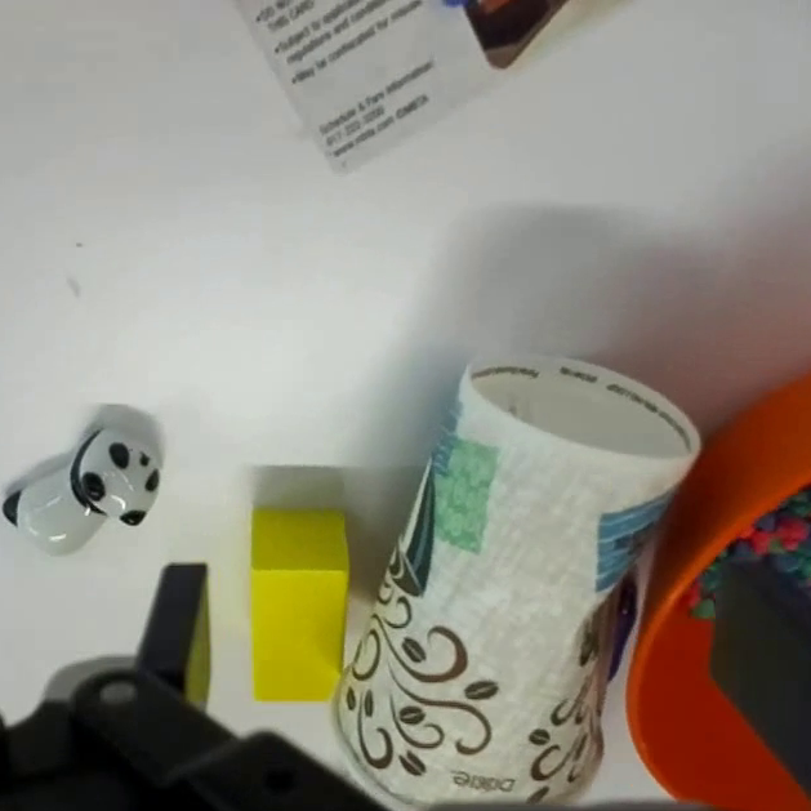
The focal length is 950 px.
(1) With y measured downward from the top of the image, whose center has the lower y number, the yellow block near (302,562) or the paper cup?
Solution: the yellow block
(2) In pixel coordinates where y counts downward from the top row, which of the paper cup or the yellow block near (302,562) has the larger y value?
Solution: the paper cup
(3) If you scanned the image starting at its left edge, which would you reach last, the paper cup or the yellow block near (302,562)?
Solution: the paper cup
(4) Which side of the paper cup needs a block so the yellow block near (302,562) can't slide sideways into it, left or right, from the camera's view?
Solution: left
